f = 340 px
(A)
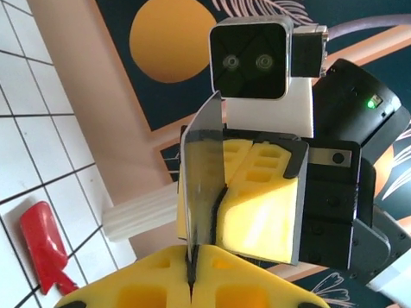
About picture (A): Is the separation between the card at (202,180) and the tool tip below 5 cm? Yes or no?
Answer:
yes
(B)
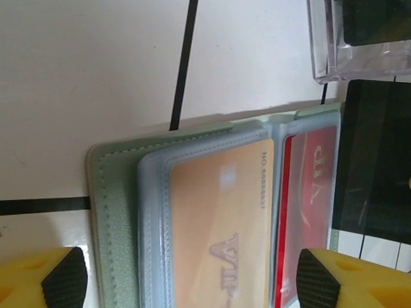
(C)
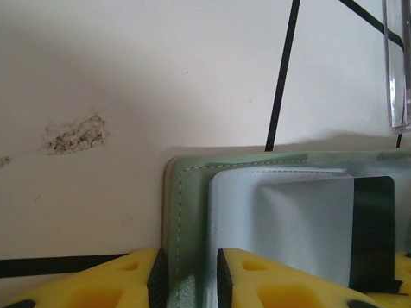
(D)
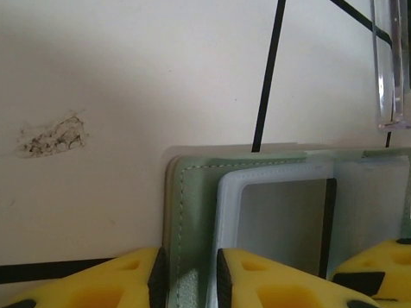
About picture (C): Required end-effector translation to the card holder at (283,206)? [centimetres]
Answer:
right 3.1 cm, up 0.2 cm and forward 2.3 cm
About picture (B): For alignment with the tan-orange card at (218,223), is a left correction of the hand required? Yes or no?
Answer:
no
